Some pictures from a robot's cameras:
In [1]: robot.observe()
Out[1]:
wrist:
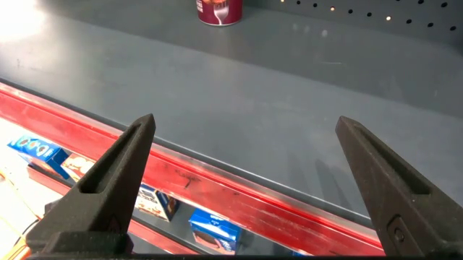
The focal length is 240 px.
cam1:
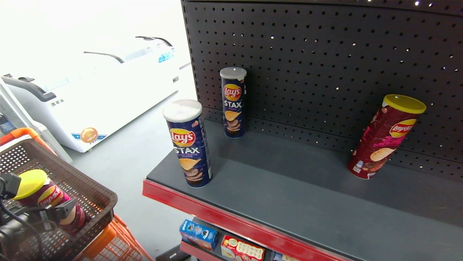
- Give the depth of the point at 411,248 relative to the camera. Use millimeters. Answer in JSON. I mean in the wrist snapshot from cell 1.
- {"estimate_mm": 72}
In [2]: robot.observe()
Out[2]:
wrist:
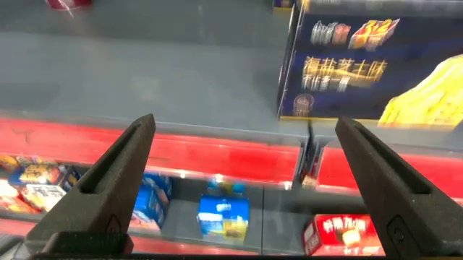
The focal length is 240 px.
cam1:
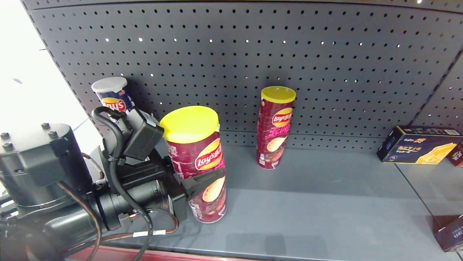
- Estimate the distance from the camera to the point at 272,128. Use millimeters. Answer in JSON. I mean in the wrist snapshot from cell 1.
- {"estimate_mm": 225}
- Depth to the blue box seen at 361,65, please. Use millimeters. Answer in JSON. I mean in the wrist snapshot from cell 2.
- {"estimate_mm": 171}
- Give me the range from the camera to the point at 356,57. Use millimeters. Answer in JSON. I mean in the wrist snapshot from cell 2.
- {"estimate_mm": 167}
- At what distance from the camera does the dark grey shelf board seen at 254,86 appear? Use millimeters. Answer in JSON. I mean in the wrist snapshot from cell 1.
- {"estimate_mm": 266}
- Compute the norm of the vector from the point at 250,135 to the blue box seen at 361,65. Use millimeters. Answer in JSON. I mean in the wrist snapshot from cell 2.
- {"estimate_mm": 101}
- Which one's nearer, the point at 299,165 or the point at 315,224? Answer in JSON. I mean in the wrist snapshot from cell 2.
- {"estimate": "point at 299,165"}
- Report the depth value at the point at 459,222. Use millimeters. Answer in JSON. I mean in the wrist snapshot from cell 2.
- {"estimate_mm": 66}
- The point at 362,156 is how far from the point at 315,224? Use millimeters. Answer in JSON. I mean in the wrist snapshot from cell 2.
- {"estimate_mm": 391}
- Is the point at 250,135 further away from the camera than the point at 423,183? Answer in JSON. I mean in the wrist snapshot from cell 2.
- {"estimate": true}
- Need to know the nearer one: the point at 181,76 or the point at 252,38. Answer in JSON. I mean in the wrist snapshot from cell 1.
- {"estimate": "point at 181,76"}
